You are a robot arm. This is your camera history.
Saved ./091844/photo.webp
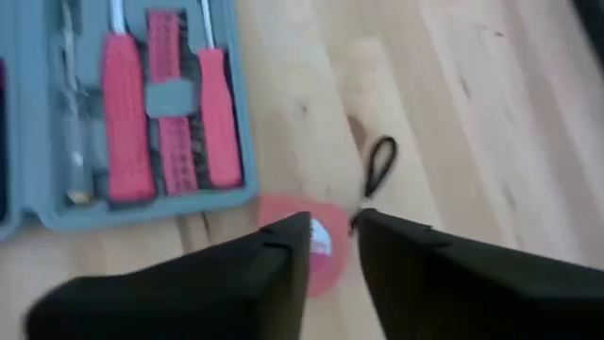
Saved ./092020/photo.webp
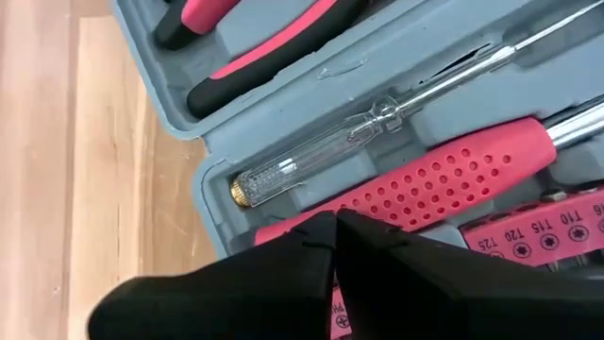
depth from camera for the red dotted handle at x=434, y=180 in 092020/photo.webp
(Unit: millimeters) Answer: 85 millimeters
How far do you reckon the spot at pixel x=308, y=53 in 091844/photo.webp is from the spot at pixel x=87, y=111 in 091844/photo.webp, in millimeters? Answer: 153 millimeters
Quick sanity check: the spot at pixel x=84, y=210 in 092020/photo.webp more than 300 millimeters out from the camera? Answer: No
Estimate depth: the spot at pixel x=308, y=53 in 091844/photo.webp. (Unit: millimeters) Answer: 228 millimeters
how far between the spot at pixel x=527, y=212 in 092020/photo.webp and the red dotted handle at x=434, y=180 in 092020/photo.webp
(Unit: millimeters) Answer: 25 millimeters
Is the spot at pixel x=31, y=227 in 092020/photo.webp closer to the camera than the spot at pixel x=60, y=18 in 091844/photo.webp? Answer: Yes
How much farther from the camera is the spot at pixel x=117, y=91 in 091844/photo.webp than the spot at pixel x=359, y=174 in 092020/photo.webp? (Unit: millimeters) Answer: 95 millimeters
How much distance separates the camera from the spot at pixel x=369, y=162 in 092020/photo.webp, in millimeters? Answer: 93 millimeters
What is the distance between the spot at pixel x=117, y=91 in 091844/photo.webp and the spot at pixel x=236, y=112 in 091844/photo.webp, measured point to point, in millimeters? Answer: 75 millimeters
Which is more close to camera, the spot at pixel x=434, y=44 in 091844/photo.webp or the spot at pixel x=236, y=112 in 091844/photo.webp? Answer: The spot at pixel x=236, y=112 in 091844/photo.webp
